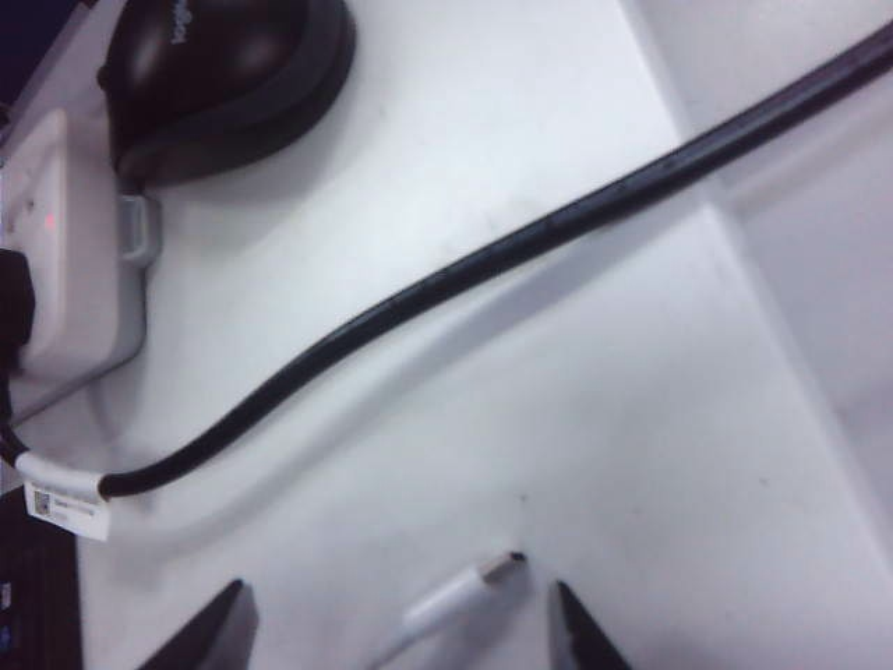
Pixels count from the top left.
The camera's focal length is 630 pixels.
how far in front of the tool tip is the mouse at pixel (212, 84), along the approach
roughly 11.1 cm
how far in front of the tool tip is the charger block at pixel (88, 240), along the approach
roughly 13.5 cm
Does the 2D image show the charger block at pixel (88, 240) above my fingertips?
yes
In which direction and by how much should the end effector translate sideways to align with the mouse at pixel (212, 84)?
left 5.6 cm
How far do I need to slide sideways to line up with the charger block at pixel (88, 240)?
left 11.5 cm
